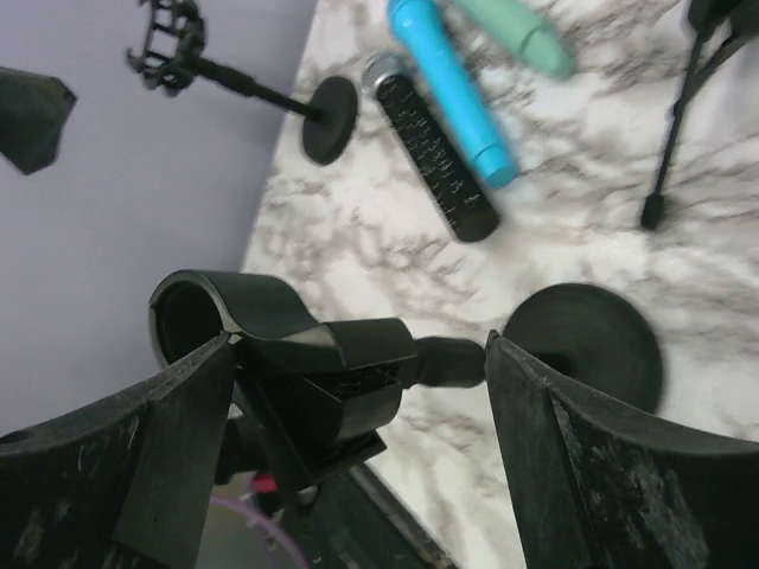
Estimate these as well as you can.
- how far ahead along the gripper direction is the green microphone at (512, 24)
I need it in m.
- 0.291 m
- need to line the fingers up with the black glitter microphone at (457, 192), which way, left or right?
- Right
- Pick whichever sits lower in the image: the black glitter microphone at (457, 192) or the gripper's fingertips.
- The gripper's fingertips
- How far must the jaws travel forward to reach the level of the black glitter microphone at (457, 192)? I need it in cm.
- 20.6 cm
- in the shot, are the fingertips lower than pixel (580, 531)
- No
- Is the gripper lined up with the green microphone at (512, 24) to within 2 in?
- No
